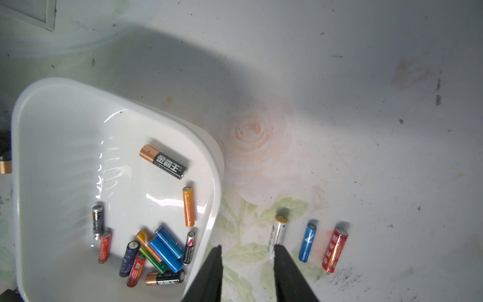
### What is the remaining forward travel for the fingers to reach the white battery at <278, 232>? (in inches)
2.8 inches

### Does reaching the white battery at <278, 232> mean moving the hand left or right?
right

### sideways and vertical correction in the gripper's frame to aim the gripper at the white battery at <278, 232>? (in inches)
right 1.5 inches, then down 2.6 inches

